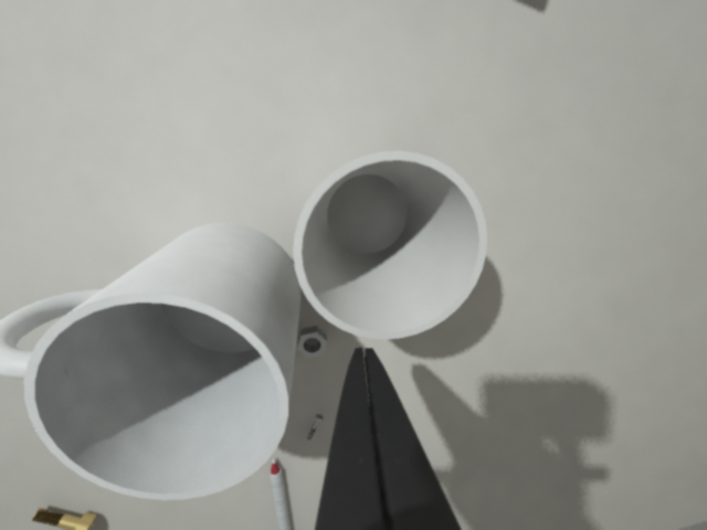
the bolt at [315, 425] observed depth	0.24 m
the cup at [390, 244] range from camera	0.21 m
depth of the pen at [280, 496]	0.26 m
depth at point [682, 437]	0.28 m
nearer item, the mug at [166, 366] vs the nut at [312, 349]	The mug
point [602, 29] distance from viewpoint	0.18 m
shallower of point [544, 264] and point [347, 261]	Point [347, 261]
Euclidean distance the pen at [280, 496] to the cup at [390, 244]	0.20 m
